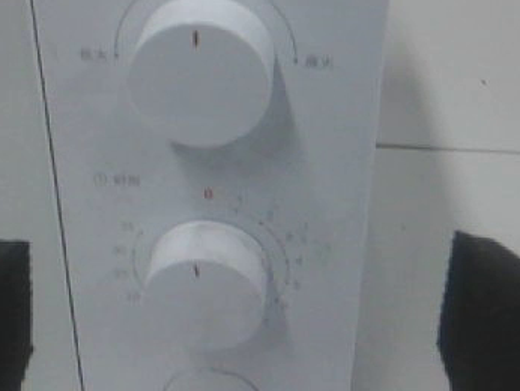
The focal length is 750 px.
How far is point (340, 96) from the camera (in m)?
0.202
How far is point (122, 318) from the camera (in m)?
0.246
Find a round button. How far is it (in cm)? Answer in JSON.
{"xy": [202, 66], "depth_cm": 18.3}
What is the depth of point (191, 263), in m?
0.212
